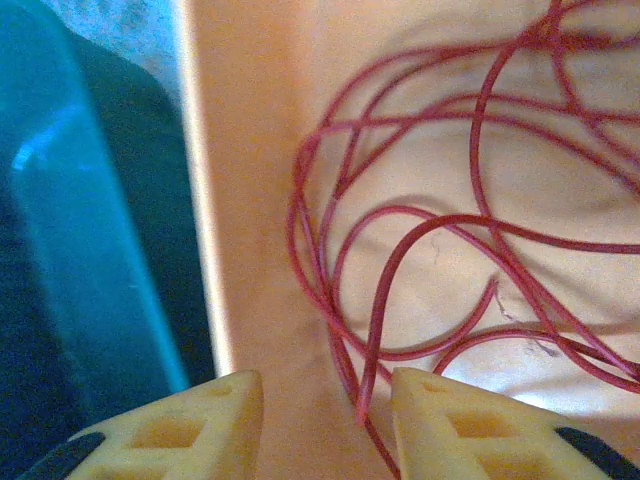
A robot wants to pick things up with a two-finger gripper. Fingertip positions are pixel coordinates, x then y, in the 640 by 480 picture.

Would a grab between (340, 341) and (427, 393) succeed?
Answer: Yes

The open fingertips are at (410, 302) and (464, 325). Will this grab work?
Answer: No

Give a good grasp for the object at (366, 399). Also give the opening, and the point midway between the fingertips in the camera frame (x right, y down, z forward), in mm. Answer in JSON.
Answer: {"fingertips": [[351, 355], [417, 375]], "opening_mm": 27, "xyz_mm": [25, 51, 158]}

